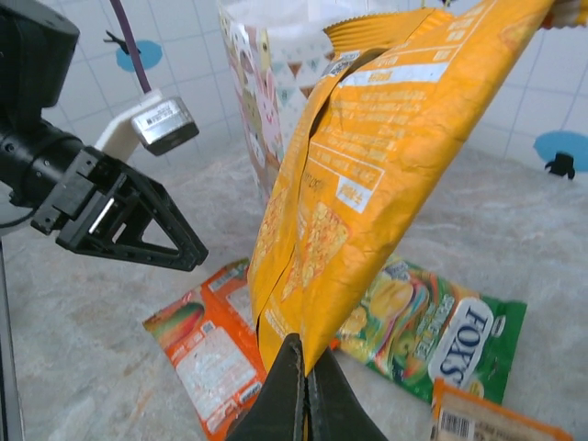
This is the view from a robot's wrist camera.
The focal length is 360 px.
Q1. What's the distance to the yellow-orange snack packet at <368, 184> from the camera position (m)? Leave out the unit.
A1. 0.074

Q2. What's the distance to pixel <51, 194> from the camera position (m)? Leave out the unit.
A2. 0.230

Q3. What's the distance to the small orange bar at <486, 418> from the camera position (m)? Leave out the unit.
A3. 0.269

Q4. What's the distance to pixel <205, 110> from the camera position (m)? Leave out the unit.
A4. 0.772

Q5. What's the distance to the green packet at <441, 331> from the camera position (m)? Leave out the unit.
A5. 0.326

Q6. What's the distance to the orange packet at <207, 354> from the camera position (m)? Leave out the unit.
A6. 0.332

